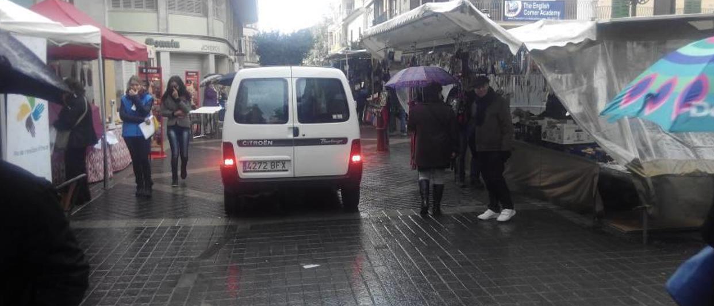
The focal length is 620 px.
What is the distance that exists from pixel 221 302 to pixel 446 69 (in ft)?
25.8

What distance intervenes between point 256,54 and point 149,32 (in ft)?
112

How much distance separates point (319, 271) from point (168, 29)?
22996 millimetres

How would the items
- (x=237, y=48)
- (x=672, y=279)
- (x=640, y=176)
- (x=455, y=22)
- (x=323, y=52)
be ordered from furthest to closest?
(x=323, y=52)
(x=237, y=48)
(x=455, y=22)
(x=640, y=176)
(x=672, y=279)

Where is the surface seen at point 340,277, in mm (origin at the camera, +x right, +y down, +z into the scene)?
(-148, 1084, 5390)

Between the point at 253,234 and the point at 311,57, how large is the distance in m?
66.1

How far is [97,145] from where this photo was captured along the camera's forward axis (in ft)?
34.4

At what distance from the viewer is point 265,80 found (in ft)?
25.0

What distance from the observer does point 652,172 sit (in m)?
6.42

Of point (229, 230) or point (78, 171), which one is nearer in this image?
point (229, 230)

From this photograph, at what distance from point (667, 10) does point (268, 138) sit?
22.1 ft

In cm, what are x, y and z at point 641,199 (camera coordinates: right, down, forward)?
(294, 48, 639)

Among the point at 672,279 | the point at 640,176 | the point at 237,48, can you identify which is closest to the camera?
the point at 672,279

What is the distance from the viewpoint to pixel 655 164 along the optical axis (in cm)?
658

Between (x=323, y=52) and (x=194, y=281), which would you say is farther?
(x=323, y=52)

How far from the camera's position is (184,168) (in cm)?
1059

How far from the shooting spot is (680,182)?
20.8 feet

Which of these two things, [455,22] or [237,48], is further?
[237,48]

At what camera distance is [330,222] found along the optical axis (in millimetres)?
7500

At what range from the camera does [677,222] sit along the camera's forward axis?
6424 mm

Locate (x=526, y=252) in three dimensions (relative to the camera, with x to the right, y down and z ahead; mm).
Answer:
(1670, 975, 6080)

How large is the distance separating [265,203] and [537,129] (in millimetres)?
3966

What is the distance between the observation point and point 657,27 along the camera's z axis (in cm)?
717
